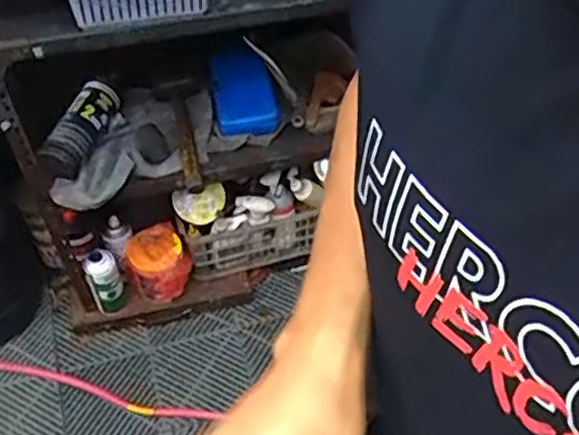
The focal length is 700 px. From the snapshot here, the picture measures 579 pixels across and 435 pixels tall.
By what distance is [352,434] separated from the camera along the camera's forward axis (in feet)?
1.115

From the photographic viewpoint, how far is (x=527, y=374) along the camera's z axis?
246 mm

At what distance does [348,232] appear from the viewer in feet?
1.290

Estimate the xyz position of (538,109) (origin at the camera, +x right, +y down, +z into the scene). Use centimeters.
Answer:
(7.4, -3.2, 20.7)

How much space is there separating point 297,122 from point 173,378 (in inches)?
24.69

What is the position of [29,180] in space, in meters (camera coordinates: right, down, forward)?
(-0.445, -0.063, 1.195)

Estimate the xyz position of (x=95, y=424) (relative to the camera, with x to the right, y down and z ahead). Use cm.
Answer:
(-39.3, 41.9, 141.2)

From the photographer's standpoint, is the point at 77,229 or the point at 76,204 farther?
the point at 77,229

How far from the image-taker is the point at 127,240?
4.867ft

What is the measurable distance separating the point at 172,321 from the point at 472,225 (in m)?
1.359

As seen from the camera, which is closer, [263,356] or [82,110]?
[82,110]

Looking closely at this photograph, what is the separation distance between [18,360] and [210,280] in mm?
442

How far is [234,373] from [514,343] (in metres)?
1.299

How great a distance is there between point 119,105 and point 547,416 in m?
1.226

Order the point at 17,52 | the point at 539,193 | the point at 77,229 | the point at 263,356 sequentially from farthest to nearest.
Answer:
the point at 263,356 → the point at 77,229 → the point at 17,52 → the point at 539,193

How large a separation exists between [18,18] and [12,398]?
2.787 ft

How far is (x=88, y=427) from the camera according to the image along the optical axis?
140.6cm

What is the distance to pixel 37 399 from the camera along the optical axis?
1.456 meters

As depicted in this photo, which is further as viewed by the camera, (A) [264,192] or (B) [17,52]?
(A) [264,192]

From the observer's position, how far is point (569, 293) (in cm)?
21.5

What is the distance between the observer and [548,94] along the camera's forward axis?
20.2cm

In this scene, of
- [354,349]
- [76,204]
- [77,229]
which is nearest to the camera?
[354,349]

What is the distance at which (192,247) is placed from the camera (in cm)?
148.1
